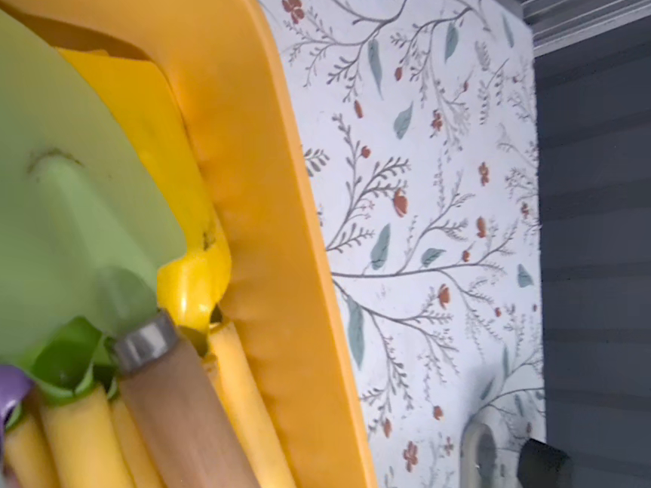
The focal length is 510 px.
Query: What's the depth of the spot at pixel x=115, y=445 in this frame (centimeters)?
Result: 12.4 cm
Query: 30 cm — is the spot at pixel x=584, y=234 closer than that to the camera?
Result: no
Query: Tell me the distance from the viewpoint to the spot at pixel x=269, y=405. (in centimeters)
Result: 19.9 cm
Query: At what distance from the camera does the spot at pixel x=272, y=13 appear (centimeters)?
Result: 26.8 cm
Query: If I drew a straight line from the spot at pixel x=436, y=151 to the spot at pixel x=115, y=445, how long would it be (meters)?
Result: 0.304 m
